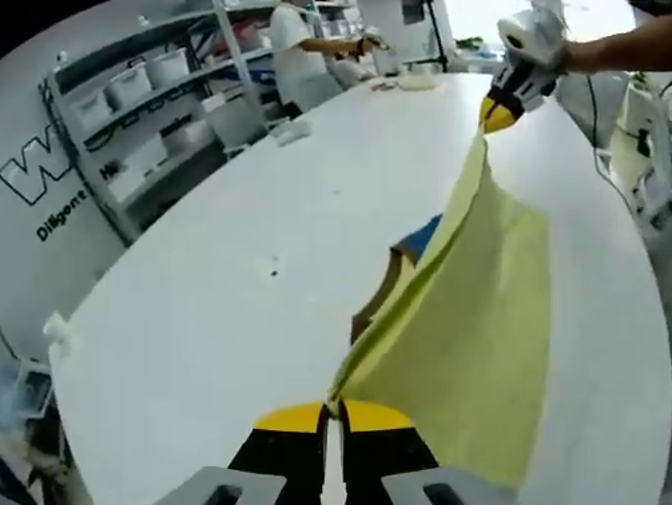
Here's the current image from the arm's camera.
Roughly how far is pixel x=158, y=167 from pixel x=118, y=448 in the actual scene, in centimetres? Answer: 208.8
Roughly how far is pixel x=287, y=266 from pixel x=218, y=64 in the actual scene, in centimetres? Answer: 219.6
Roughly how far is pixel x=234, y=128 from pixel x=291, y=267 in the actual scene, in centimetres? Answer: 200.9
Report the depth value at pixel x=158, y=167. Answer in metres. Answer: 1.784
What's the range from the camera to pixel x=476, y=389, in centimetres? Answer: 20.3
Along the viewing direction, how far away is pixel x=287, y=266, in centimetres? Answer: 42.0
